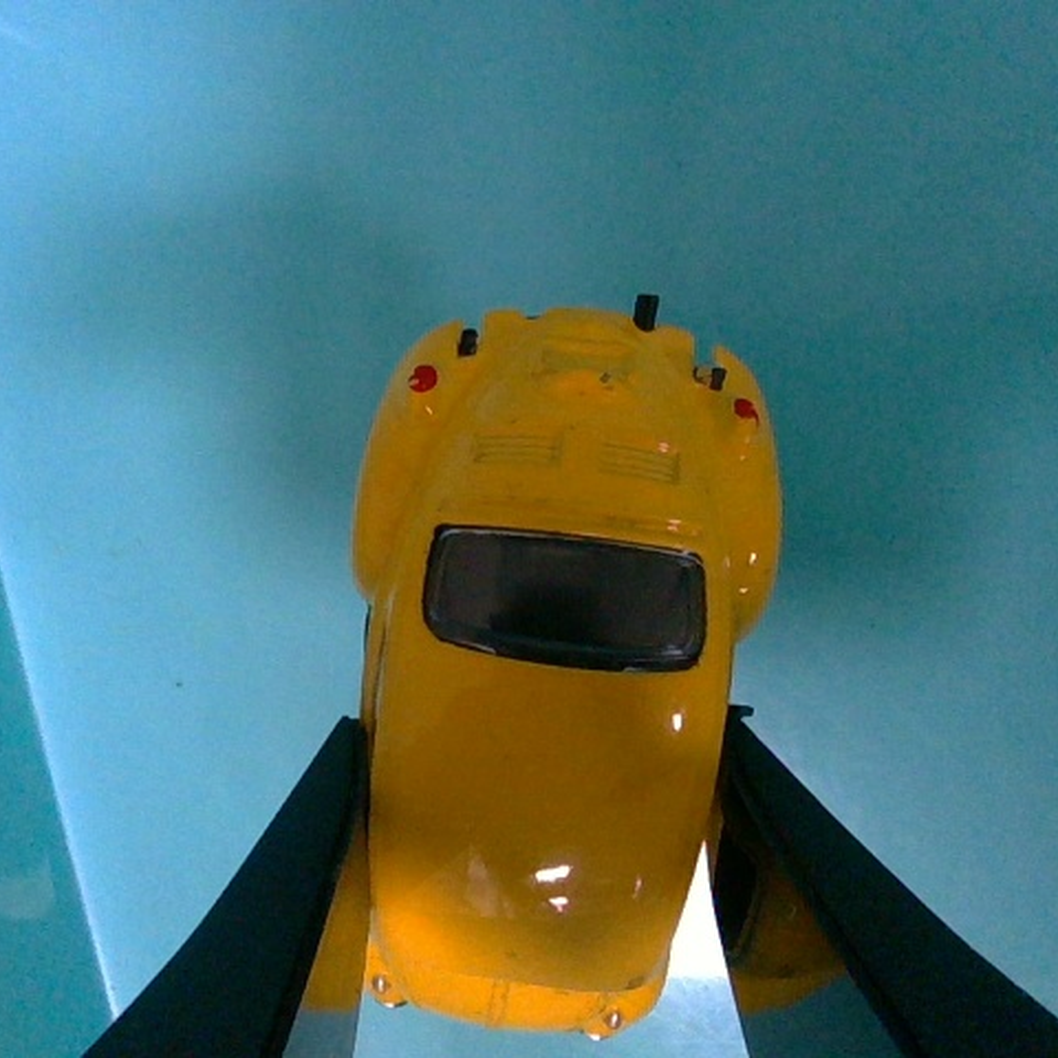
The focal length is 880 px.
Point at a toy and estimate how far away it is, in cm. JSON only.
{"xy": [565, 530], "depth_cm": 8.0}
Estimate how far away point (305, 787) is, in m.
0.082
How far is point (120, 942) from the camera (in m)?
0.169
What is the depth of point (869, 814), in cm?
13.6
